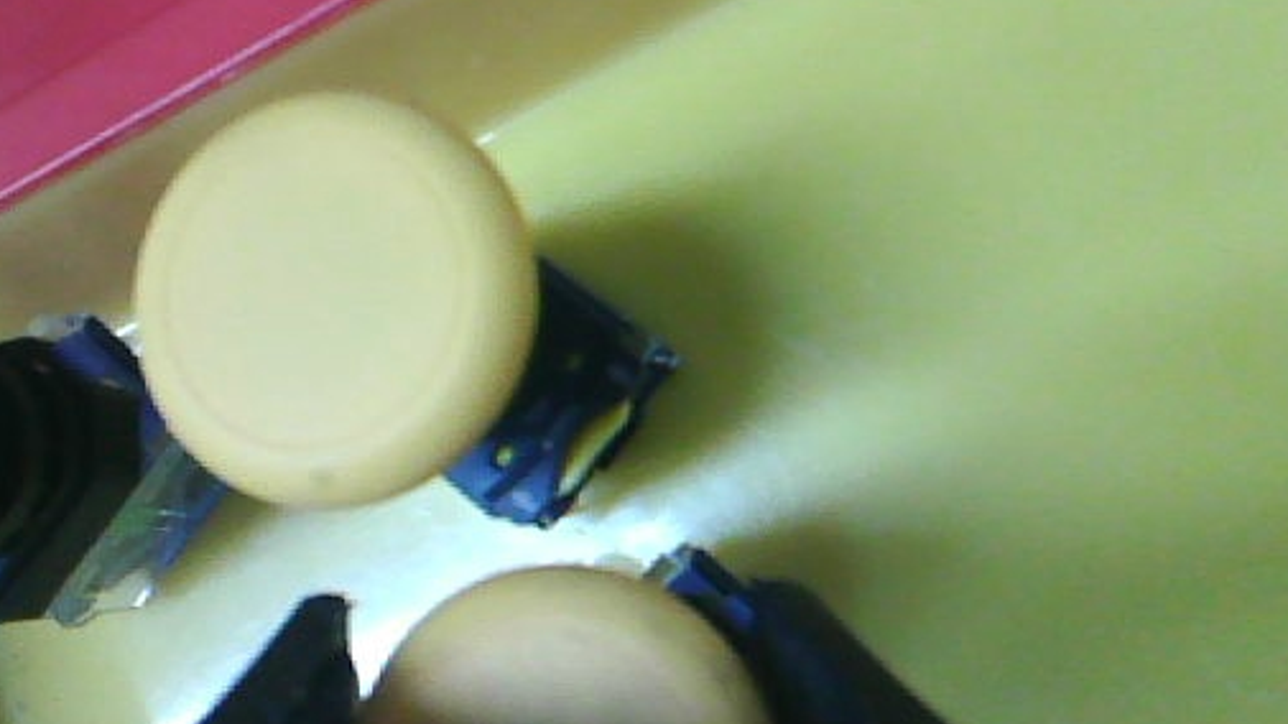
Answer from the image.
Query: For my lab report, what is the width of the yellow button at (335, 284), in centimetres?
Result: 3.8 cm.
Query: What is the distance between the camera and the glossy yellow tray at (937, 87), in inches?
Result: 7.0 in.
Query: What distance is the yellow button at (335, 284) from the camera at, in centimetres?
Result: 11.1 cm.
